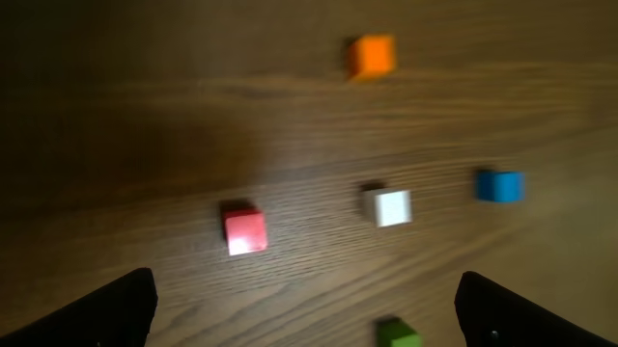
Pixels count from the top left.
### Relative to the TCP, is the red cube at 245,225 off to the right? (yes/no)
No

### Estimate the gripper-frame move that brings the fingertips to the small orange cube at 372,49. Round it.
2 inches to the right; 2 inches up; 7 inches forward

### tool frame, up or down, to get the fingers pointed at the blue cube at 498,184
Down

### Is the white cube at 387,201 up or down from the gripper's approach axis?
Down

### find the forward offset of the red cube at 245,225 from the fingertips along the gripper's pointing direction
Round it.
4 inches

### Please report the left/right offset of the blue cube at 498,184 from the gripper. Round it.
6 inches to the right

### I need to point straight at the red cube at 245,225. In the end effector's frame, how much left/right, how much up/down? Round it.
2 inches to the left; 2 inches down

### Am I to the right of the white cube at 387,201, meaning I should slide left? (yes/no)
No

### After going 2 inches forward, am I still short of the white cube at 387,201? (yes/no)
Yes

